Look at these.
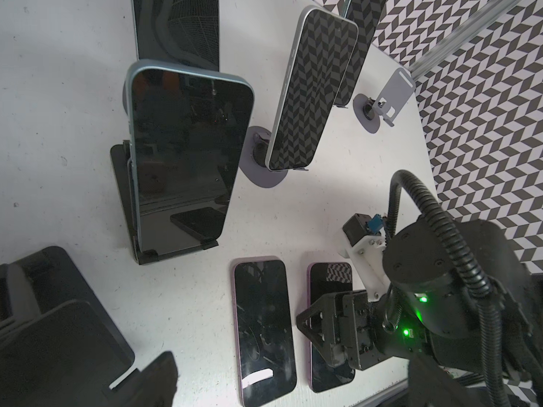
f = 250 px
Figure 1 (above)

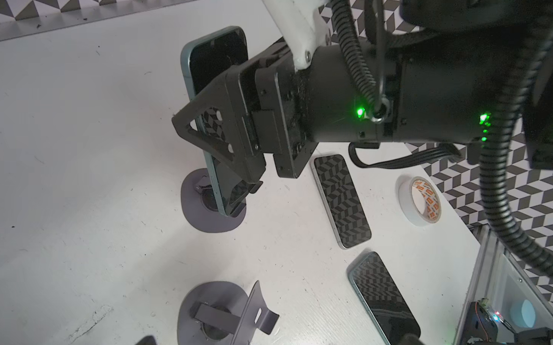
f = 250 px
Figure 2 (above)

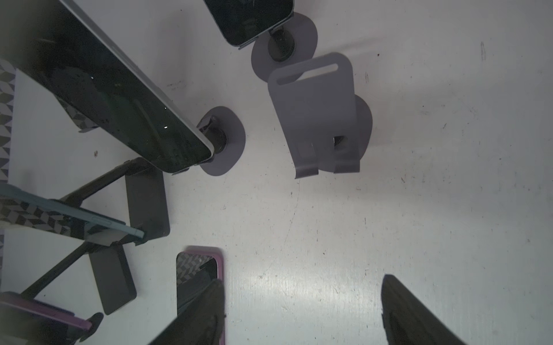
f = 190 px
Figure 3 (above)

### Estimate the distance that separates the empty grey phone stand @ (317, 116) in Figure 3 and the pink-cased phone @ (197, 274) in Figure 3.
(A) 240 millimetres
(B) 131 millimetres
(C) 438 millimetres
(A) 240 millimetres

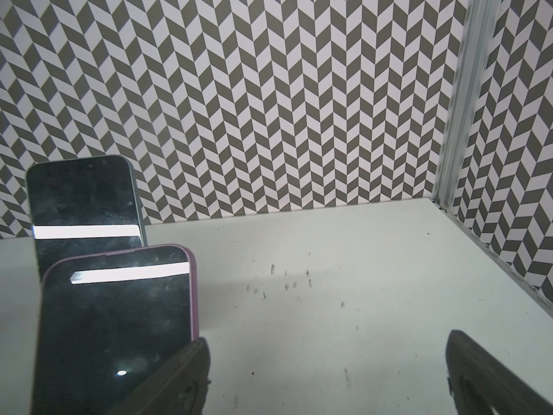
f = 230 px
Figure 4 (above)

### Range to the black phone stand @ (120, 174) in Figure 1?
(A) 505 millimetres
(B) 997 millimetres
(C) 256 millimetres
(C) 256 millimetres

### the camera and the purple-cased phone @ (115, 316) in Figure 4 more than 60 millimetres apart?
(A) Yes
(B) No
(A) Yes

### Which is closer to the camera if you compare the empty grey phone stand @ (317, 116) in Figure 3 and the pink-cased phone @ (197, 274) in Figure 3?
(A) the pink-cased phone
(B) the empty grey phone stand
(B) the empty grey phone stand

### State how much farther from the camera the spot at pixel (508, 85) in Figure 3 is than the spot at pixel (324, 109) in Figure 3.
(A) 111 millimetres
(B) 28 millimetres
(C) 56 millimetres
(B) 28 millimetres

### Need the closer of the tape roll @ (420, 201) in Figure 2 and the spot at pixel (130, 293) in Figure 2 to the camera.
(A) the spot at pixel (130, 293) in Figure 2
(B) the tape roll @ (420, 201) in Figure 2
(A) the spot at pixel (130, 293) in Figure 2

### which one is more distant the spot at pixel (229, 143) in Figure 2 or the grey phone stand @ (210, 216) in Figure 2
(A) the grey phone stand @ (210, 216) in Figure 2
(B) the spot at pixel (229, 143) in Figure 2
(A) the grey phone stand @ (210, 216) in Figure 2

